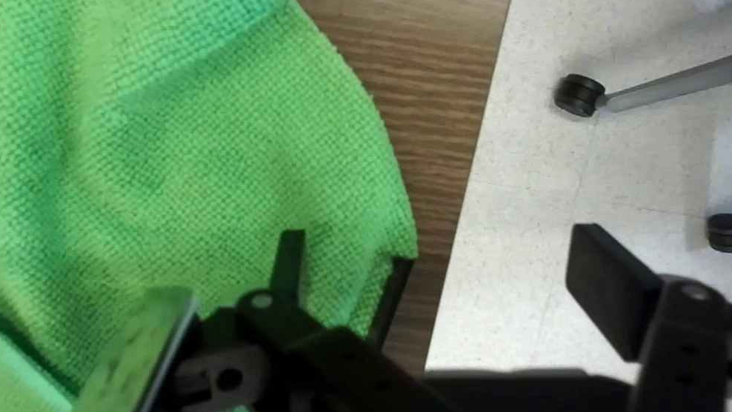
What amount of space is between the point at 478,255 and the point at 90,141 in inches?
33.34

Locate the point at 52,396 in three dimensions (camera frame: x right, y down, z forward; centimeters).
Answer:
(-9.4, 5.7, 16.1)

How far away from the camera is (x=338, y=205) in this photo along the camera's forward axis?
0.556ft

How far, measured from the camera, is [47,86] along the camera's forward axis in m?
0.16

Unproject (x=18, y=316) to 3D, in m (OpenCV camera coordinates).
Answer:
(-0.105, 0.033, 0.163)

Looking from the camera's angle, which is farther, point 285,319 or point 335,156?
point 335,156

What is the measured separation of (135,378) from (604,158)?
0.97 m

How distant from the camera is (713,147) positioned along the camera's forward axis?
0.97 m

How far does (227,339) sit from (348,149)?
7.7cm

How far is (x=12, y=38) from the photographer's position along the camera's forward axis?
155 millimetres

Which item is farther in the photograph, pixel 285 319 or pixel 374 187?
pixel 374 187

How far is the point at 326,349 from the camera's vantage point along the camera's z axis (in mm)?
96

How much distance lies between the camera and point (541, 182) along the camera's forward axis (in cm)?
94.0

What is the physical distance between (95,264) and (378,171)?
0.09 metres

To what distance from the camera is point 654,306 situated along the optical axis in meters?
0.13

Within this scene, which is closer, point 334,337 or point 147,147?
point 334,337

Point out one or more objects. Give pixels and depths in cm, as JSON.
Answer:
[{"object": "pale floor", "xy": [527, 221], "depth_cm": 95.1}]

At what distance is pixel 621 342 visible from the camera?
5.77 inches
